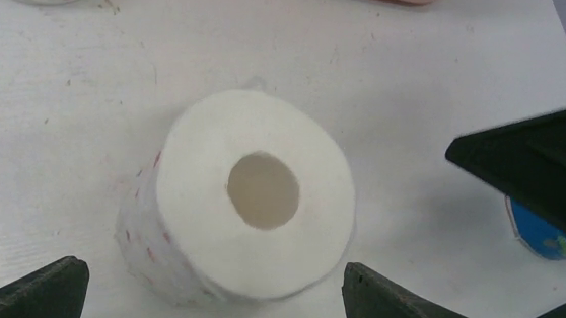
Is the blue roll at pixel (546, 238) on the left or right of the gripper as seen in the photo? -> right
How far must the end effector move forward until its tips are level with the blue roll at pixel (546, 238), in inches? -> ~7.0 inches
